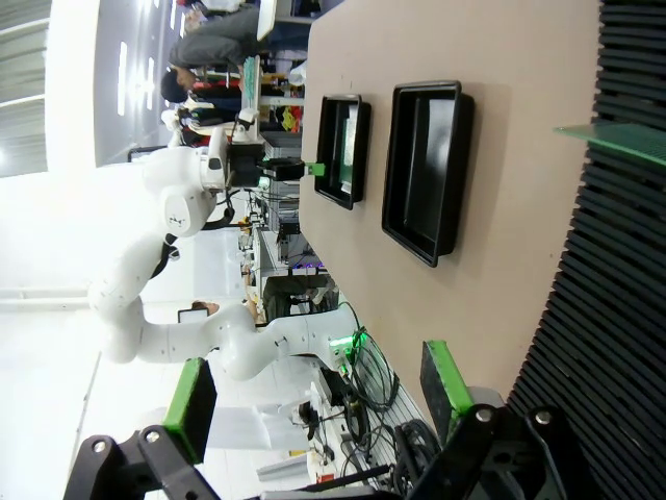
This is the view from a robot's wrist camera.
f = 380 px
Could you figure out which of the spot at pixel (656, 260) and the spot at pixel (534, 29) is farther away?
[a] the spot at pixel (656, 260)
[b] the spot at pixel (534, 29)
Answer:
[b] the spot at pixel (534, 29)
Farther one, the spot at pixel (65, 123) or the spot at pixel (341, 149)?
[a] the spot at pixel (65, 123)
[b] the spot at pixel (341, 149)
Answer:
[a] the spot at pixel (65, 123)
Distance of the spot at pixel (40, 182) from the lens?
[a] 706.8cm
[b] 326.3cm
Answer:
[b] 326.3cm
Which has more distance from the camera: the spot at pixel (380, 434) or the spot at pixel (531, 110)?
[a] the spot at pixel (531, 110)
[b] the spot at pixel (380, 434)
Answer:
[b] the spot at pixel (380, 434)
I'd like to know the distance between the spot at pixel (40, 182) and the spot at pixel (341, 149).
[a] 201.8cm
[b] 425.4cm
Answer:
[b] 425.4cm
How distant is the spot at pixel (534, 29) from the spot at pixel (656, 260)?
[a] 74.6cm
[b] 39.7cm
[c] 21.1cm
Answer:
[c] 21.1cm
